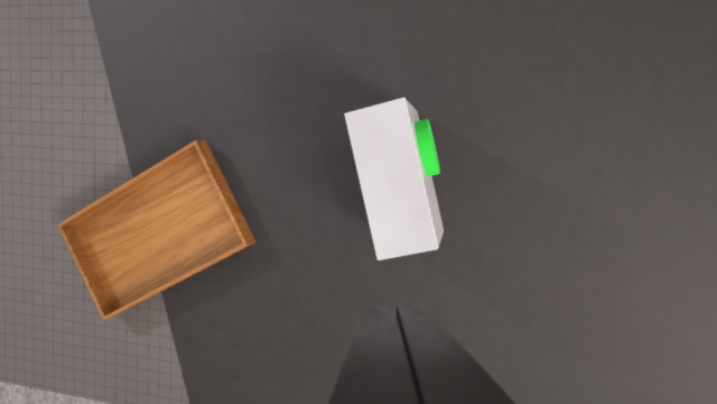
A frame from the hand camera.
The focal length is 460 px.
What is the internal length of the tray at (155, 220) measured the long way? 11.9 cm
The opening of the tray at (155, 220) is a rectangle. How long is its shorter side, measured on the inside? 7.0 cm
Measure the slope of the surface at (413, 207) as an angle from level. 0°
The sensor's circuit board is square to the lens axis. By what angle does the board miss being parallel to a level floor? 14°
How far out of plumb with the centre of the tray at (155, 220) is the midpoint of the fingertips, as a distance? 18.7 cm
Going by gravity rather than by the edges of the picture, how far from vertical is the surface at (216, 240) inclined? 90°
